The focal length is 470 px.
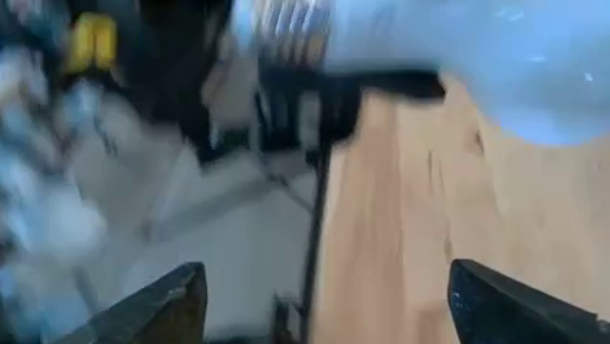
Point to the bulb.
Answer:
[553,29]

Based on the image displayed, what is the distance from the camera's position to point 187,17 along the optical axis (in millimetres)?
197

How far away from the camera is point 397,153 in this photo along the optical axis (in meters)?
0.535

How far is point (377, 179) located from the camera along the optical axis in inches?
20.80

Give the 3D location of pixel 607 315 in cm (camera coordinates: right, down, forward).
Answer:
(19.0, 9.0, 29.2)

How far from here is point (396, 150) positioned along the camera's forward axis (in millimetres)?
542

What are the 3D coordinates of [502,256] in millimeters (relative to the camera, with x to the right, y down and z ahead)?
(154, 66, 364)

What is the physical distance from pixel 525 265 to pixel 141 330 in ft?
1.117

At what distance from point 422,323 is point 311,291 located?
5.41 inches

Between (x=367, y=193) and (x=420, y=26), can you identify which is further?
(x=367, y=193)

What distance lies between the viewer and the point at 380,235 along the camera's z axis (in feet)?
1.527

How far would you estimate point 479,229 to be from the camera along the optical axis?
1.296 ft

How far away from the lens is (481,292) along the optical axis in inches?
3.75

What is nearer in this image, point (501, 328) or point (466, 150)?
point (501, 328)

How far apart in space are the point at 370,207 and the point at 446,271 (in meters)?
0.134

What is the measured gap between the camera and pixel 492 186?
1.370 ft

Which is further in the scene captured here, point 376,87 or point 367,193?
point 367,193

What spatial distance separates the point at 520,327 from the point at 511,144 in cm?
39.0
